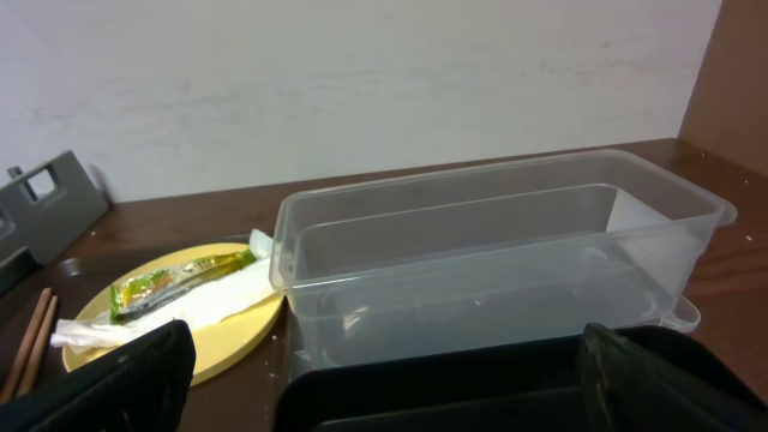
[request] what sideways move puts the gripper in line with the plate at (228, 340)?
[A] 13.1 cm right [B] 13.1 cm left
[reply] B
[request] What's the forward offset of the plate from the fingertips along the tool axis?
[A] 18.3 cm [B] 11.1 cm
[reply] A
